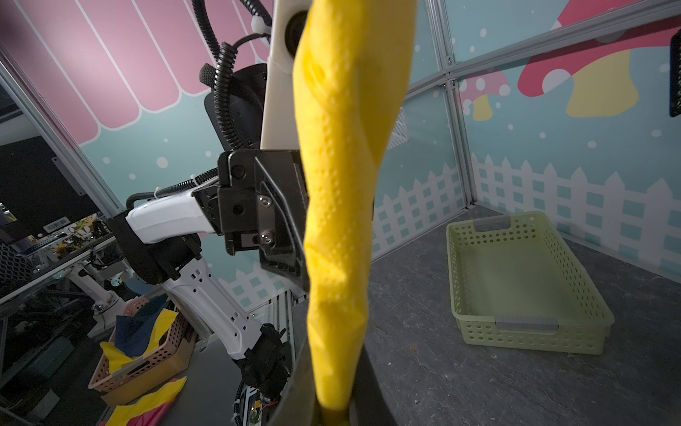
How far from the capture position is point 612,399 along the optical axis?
32.8 centimetres

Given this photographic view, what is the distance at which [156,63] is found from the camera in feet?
1.917

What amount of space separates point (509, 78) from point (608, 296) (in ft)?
1.577

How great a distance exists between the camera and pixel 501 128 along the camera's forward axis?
664mm

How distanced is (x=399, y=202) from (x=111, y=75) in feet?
2.807

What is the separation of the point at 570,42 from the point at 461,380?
59.6cm

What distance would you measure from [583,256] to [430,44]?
64.5 cm

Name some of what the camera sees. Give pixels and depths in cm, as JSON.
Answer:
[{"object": "pale green basket", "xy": [524, 281], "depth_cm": 51.7}]

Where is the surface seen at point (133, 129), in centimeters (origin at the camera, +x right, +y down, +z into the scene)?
(-51.4, -17.7, 60.7)

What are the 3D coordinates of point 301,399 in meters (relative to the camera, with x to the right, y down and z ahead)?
(-0.008, 0.046, 0.060)

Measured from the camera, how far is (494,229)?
0.615 metres

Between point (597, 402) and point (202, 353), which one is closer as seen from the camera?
point (597, 402)

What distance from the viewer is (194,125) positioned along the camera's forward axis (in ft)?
2.085

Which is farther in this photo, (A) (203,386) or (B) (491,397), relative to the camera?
(A) (203,386)

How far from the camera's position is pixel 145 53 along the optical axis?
57.4 centimetres

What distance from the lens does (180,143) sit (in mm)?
639

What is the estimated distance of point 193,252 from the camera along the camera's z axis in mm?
416

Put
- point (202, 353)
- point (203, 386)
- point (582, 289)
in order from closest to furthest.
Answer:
point (582, 289), point (203, 386), point (202, 353)
